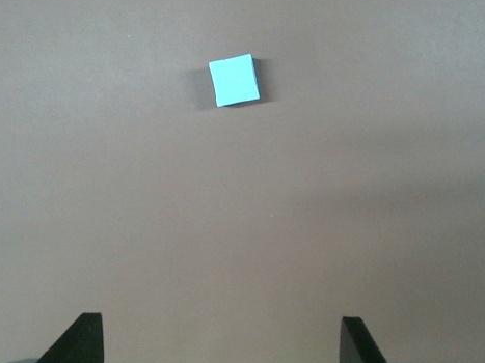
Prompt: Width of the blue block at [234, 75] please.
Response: 5.5 cm.

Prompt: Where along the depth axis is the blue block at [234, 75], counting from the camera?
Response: 54.6 cm.

